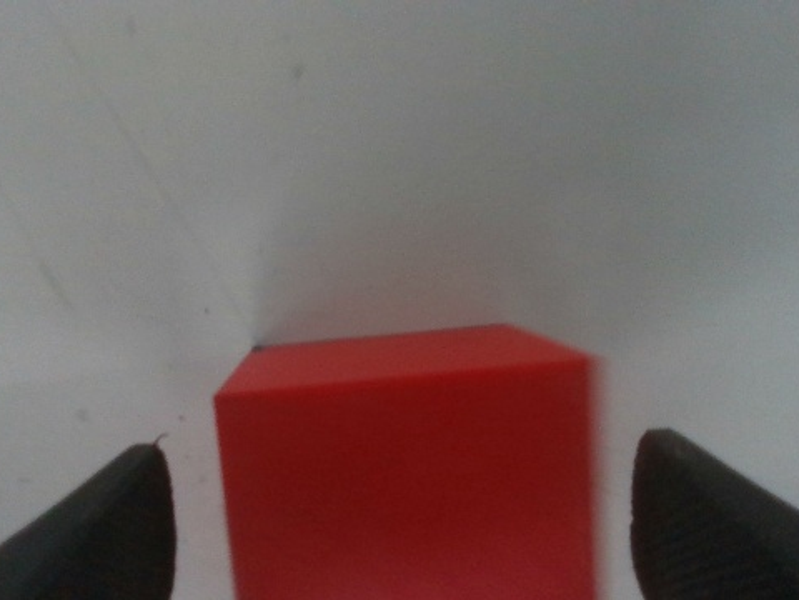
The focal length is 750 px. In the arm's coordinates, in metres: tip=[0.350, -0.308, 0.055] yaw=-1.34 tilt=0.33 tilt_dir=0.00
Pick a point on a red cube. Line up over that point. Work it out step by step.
Red cube: at (403, 457)
Where the gripper would land: (409, 485)
Gap right in the image: about -0.002 m
Gap up in the image: about 0.007 m
Image right, in the arm's axes = (cos(yaw), sin(yaw)) = (cos(-1.34), sin(-1.34)) = (0.229, -0.973)
Image up, in the arm's axes = (-sin(yaw), cos(yaw)) = (0.973, 0.229)
Move = gap right * image right + gap up * image up = -0.002 * (0.229, -0.973) + 0.007 * (0.973, 0.229) = (0.006, 0.004) m
Goal = tip + move = (0.350, -0.308) + (0.006, 0.004) = (0.356, -0.304) m
Distance to move = sqrt(0.006^2 + 0.004^2) = 0.007 m
Lined up to begin with (within 0.02 m)? 0.007 < 0.02, so yes
